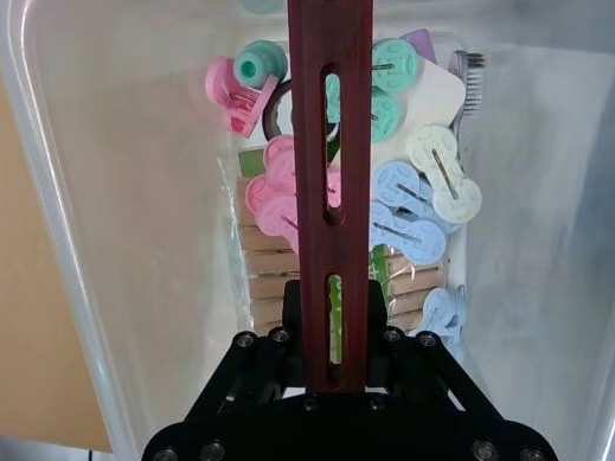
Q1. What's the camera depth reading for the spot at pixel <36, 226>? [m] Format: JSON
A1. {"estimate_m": 0.455}

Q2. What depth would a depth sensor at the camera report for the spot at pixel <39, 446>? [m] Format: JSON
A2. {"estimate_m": 0.663}

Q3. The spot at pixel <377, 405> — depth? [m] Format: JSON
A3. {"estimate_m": 0.119}

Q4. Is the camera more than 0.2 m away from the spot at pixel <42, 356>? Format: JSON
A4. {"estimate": true}

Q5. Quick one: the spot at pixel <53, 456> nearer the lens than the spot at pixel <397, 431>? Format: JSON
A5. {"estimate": false}

